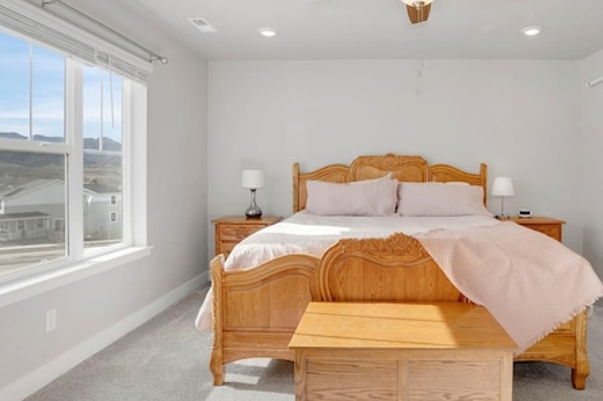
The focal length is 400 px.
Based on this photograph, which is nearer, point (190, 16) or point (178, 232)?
point (190, 16)

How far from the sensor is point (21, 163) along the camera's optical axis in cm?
240

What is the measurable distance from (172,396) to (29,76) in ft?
6.28

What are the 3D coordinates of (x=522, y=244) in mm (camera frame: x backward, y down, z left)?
(-2161, 252, -1261)

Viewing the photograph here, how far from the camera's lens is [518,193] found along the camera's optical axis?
13.5 ft

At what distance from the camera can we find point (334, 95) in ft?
14.4

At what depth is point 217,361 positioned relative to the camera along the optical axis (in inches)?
91.1

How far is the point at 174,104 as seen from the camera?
387cm

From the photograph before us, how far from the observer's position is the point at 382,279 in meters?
2.12

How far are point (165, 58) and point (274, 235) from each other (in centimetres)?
195

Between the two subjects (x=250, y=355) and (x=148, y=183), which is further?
(x=148, y=183)

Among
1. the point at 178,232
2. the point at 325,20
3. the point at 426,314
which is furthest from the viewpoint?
the point at 178,232

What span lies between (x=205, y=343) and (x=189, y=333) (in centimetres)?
26

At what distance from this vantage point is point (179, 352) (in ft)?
9.09

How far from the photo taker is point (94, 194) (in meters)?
3.02

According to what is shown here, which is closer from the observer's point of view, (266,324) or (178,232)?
(266,324)

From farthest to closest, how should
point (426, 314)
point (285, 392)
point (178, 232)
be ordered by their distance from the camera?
1. point (178, 232)
2. point (285, 392)
3. point (426, 314)

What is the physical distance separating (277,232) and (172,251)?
5.24 feet

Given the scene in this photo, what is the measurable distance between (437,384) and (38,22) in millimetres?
2674

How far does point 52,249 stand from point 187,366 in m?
1.07

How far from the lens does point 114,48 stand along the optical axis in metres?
2.92

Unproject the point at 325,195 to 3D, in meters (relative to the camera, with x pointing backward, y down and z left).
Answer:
(-3.81, -0.05, -0.25)

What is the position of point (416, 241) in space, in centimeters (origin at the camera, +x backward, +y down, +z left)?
(-209, 22, -62)
